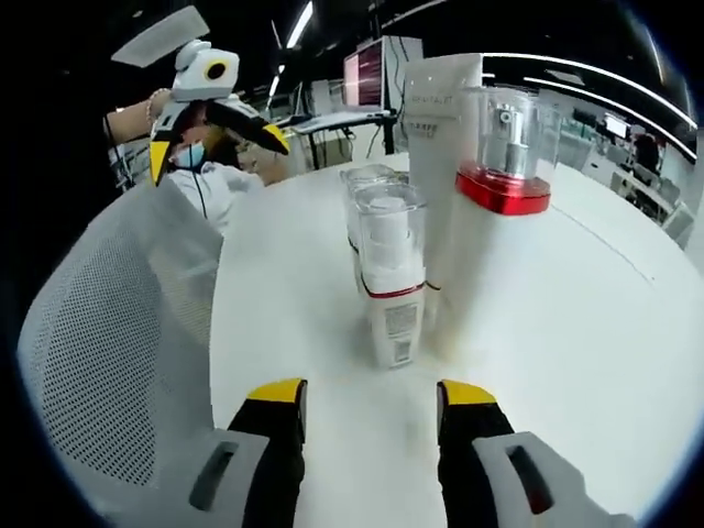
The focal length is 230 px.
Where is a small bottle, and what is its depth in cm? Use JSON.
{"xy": [389, 206], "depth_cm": 8.7}
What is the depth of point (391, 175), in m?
0.112
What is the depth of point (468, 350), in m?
0.155
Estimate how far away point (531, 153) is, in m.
0.063
